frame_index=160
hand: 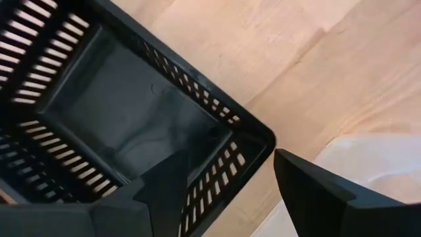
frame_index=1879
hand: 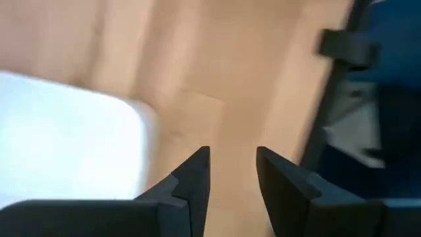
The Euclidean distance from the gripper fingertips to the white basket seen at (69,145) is 0.196m.
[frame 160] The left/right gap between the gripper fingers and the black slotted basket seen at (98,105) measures 0.098m left.
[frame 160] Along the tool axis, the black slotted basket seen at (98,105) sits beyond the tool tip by 0.061m.
